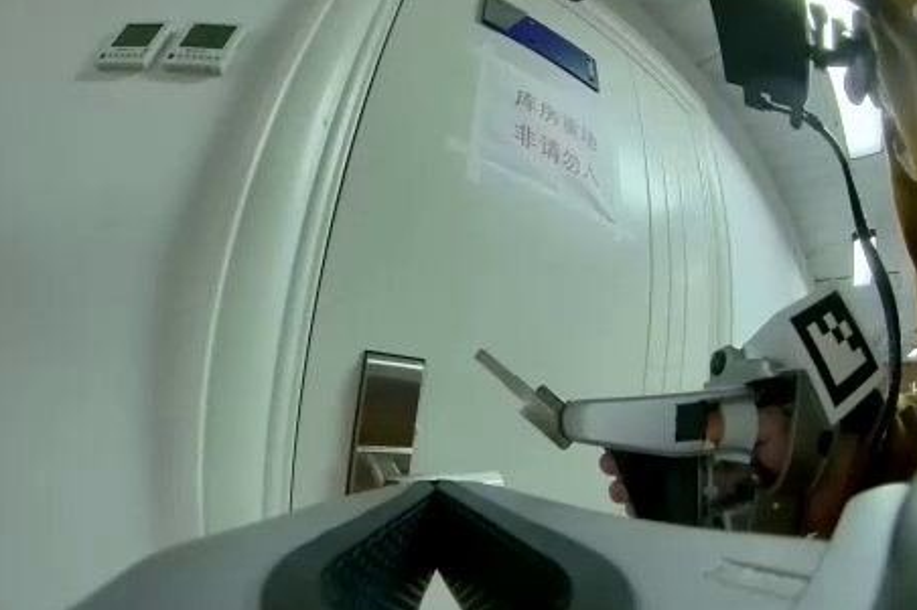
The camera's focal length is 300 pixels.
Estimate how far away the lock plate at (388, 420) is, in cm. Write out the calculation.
Real size ≈ 7.0 cm
Edges: (355, 421), (415, 430)
Size in pixels = √((415 − 355)² + (430 − 421)²) = 61 px
Depth = focal length × real size ÷ size in pixels = 300 × 7.0 ÷ 61 = 34.4 cm
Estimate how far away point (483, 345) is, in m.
0.387
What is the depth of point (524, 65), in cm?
42.0
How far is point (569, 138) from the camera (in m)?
0.450
